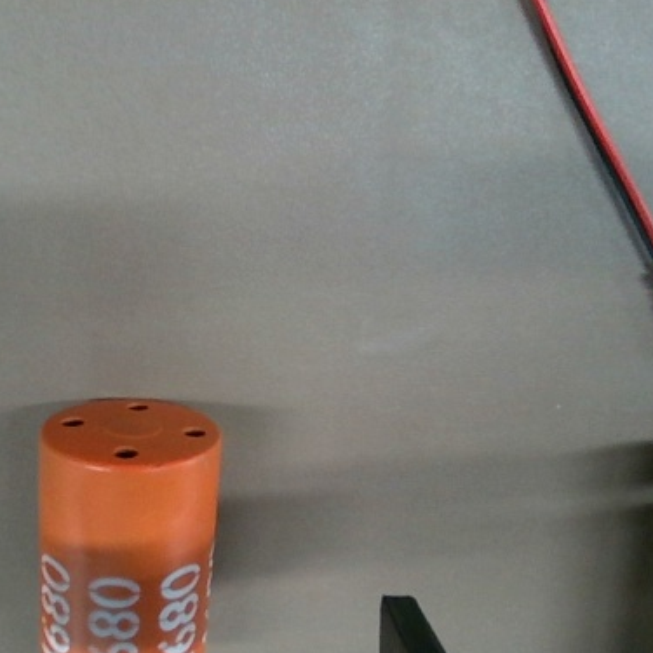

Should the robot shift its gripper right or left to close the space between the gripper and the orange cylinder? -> left
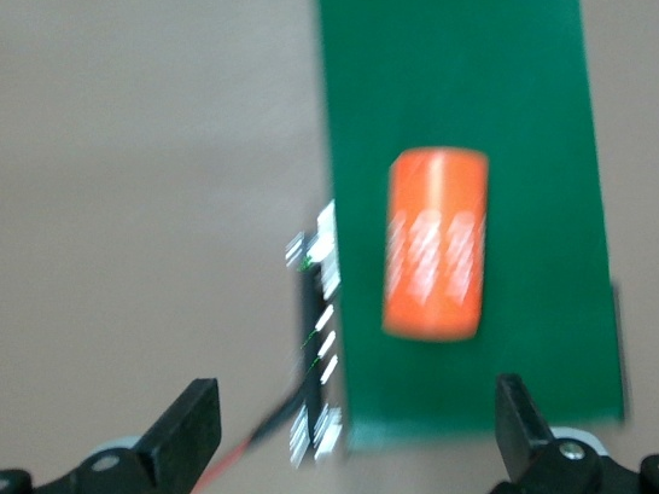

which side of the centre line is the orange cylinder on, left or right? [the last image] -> right
